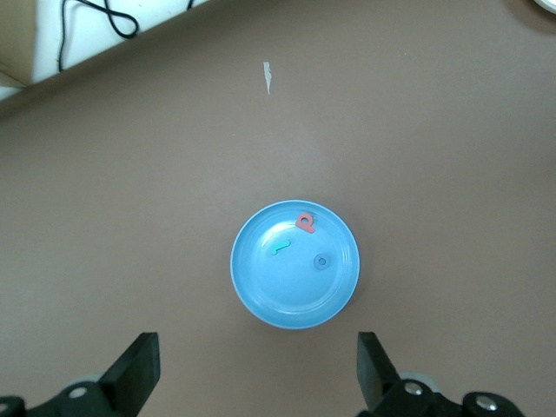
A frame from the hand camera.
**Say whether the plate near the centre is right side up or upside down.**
Right side up

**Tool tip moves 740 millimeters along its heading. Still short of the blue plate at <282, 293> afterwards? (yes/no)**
No.

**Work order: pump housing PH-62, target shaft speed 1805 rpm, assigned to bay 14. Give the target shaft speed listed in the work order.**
The target shaft speed is 1805 rpm.

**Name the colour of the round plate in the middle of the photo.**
The round plate is blue.

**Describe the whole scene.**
A blue plate holding a few small pieces, one reddish and one green, sits on a plain brownish-grey surface. Two dark gripper fingers reach in from the bottom corners. A black cable lies on a white area at the top left, and the edge of a white round object shows at the top right.

